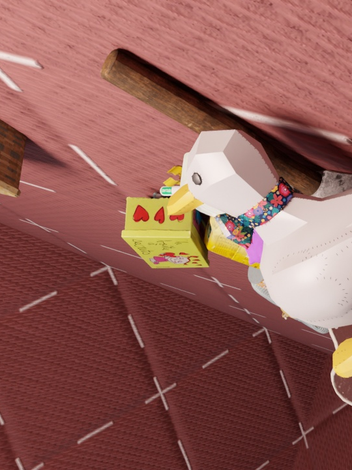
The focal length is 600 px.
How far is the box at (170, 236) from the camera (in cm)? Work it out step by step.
Edges: (121, 232), (202, 232)
Real span ≈ 14.8 cm
Span in the image = 202 − 121 = 81 px
Depth = focal length × real span ÷ span in the image = 600 × 14.8 ÷ 81 = 109.6 cm
